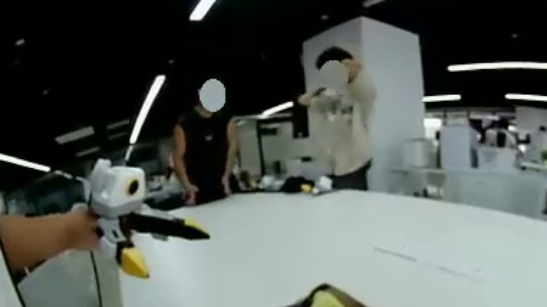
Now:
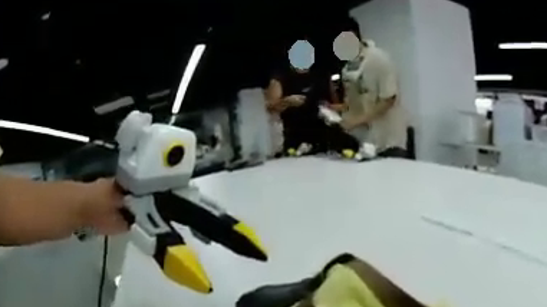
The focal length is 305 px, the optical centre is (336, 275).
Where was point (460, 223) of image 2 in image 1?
[406, 250]
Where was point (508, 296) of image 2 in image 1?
[442, 304]
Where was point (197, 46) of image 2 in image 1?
[157, 77]
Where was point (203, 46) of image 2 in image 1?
[163, 77]
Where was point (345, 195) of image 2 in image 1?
[309, 231]
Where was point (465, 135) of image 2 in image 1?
[415, 161]
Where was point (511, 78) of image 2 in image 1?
[460, 97]
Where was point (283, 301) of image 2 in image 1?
out of view
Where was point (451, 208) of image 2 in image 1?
[399, 237]
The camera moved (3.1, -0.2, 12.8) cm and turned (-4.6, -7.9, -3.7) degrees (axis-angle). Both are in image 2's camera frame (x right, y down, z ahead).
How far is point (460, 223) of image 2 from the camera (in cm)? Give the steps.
Match in image 1: (406, 250)
Lens distortion: too large to triangulate
Depth ≈ 52.6 cm
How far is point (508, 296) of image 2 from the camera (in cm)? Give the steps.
Match in image 1: (442, 304)
Lens distortion: too large to triangulate
Depth ≈ 31.2 cm
